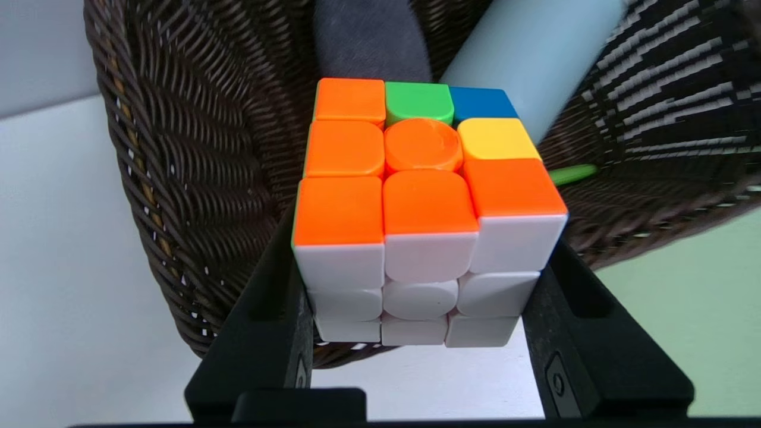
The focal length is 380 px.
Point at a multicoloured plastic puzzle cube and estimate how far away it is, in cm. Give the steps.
Location: (431, 213)
Edges: (296, 207), (564, 224)
Span in pixels = sqrt((564 - 296)^2 + (224 - 207)^2) = 269 px
Real span ≈ 5.5 cm
Depth = focal length * real span / span in pixels = 380 * 5.5 / 269 = 7.8 cm
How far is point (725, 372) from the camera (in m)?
0.247
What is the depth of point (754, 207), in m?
0.168
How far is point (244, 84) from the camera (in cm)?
24.4
